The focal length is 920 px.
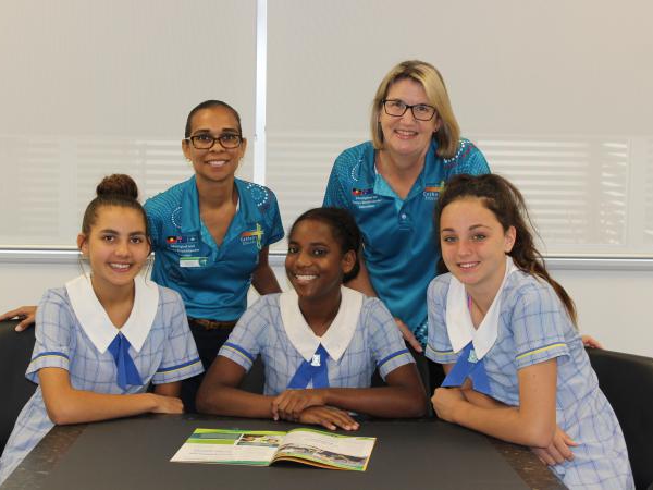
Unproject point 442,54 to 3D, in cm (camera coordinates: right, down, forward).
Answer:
(43, -70, 341)

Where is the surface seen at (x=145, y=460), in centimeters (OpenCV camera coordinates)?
(-34, 41, 174)

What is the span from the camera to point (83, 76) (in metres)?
3.39

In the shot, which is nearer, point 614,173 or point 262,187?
point 262,187

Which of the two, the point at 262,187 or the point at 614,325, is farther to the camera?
the point at 614,325

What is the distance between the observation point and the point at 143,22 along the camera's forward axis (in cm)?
337

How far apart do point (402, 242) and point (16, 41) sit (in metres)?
1.67

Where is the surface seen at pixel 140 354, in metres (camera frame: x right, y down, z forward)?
(-0.46, 0.27, 2.28)

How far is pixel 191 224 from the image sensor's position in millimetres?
2619

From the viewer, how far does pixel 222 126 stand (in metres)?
2.61

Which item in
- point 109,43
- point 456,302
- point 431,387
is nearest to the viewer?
point 456,302

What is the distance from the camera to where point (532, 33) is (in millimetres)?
3409

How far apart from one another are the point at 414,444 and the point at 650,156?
206 centimetres

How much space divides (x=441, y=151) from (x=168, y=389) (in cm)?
103

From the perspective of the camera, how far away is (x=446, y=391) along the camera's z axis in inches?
83.7

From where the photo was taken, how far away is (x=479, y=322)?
2145 millimetres

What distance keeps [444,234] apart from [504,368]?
337 millimetres

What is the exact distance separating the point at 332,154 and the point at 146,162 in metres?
0.70

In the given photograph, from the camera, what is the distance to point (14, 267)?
3.47 metres

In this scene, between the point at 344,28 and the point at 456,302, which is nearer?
the point at 456,302

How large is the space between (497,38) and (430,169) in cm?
94

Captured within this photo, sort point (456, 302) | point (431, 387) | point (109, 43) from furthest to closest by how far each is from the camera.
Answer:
point (109, 43) → point (431, 387) → point (456, 302)

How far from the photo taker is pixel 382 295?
9.21 feet
